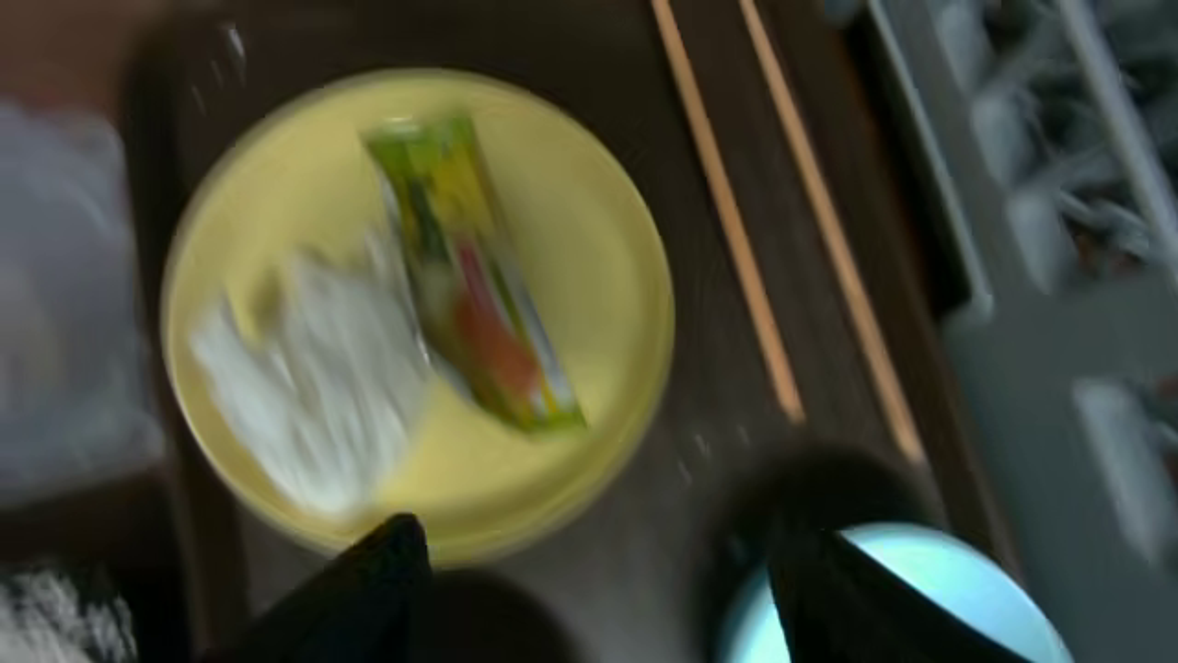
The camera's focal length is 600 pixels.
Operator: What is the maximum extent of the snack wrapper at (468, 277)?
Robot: 13.2 cm
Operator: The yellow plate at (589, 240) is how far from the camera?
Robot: 24.7 cm
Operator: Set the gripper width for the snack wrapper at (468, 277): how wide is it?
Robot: 4.1 cm
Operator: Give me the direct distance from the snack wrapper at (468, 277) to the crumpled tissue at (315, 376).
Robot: 6.4 cm
